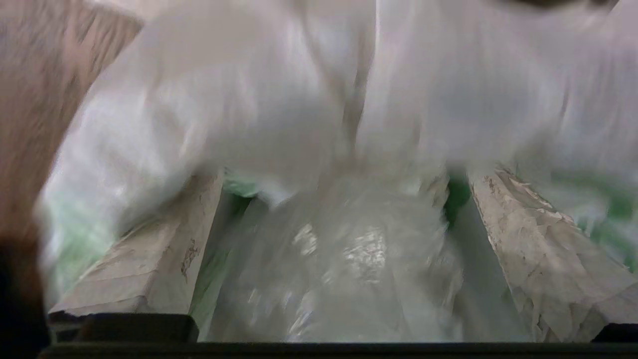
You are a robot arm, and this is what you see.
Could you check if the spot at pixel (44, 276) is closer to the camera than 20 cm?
no
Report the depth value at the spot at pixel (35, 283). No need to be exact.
~45 cm
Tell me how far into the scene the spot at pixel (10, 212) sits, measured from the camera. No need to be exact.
~43 cm
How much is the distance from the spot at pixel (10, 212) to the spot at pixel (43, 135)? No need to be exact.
~13 cm
